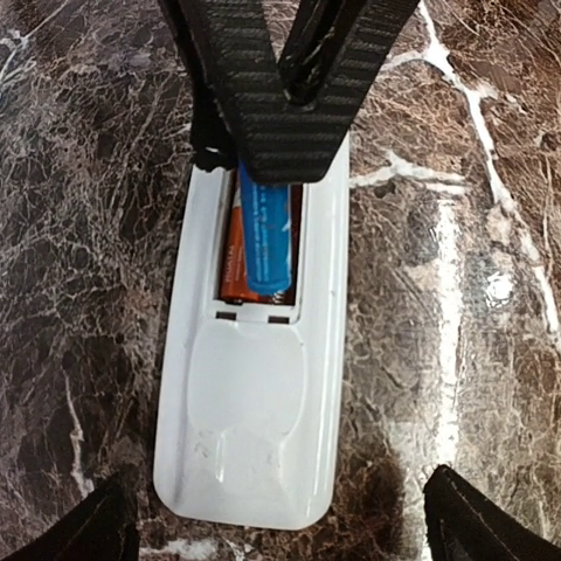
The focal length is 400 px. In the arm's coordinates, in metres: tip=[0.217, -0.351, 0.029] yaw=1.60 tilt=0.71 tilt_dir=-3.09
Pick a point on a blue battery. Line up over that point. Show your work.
Blue battery: pixel (265, 203)
Going straight down, the gripper lands at: (282, 494)
Offset right in the picture ~ -0.001 m
Offset up in the picture ~ 0.064 m
Picture right, in the arm's axes = (cos(yaw), sin(yaw)) = (cos(1.60), sin(1.60)) = (-0.029, 1.000)
Picture up, in the arm's axes = (-sin(yaw), cos(yaw)) = (-1.000, -0.029)
Move = offset right * picture right + offset up * picture up = -0.001 * (-0.029, 1.000) + 0.064 * (-1.000, -0.029) = (-0.064, -0.003) m
Target = tip + move = (0.217, -0.351) + (-0.064, -0.003) = (0.153, -0.354) m
Length of the move = sqrt((-0.064)**2 + (-0.003)**2) = 0.064 m
Lined up before moving (within 0.02 m)? 0.064 >= 0.02, so no
